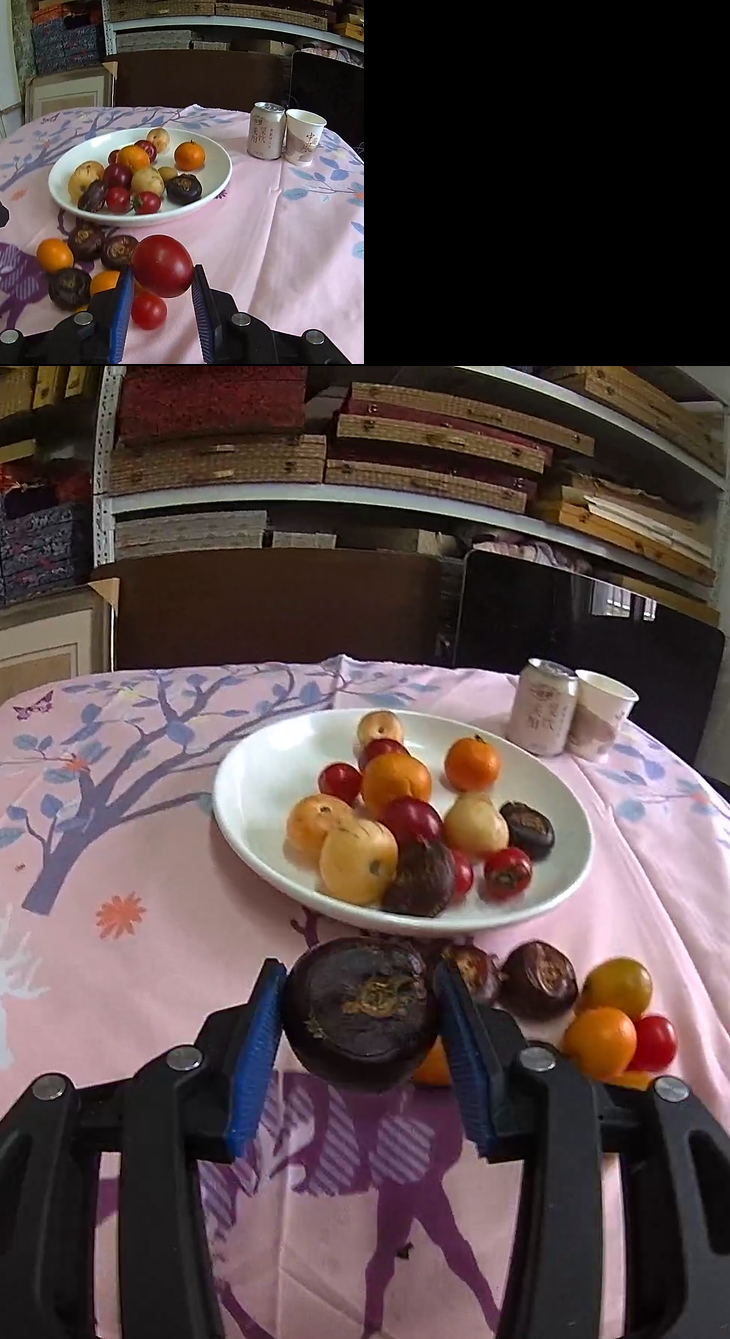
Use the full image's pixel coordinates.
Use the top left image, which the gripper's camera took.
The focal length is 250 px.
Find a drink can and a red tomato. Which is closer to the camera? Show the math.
Drink can: at (266, 132), depth ≈ 37.0 cm
Red tomato: at (162, 271), depth ≈ 11.1 cm
Depths: 11.1 < 37.0
Closer to the camera: red tomato
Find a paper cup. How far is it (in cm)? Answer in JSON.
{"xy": [303, 136], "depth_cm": 34.0}
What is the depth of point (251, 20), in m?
0.833
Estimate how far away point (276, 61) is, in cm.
89.2
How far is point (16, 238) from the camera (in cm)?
27.6
